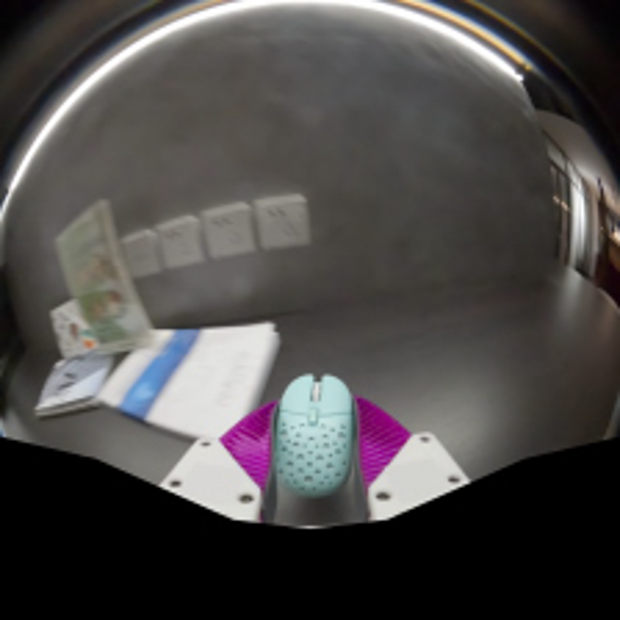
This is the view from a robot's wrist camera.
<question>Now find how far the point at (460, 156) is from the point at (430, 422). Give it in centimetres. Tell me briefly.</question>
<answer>53.8 centimetres or so.</answer>
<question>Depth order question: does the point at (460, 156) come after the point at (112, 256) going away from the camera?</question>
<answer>yes</answer>
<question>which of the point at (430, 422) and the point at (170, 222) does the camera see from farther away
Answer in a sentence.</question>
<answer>The farther one is the point at (170, 222).</answer>
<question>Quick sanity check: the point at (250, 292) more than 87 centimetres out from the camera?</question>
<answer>no</answer>
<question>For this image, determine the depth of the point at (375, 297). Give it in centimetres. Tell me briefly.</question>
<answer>52.6 centimetres.</answer>
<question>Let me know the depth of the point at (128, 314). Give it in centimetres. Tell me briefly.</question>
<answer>About 38.5 centimetres.</answer>
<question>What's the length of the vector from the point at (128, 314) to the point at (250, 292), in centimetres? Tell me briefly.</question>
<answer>Somewhere around 26.6 centimetres.</answer>
